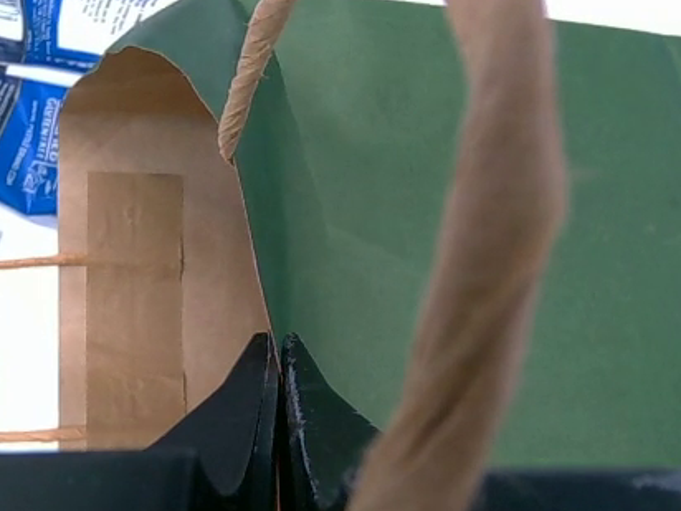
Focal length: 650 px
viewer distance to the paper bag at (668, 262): 0.274 m
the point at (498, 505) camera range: 0.033 m
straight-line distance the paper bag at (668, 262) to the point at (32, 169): 0.297 m
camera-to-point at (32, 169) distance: 0.319 m
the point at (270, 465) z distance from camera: 0.075 m
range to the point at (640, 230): 0.273 m
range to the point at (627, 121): 0.279 m
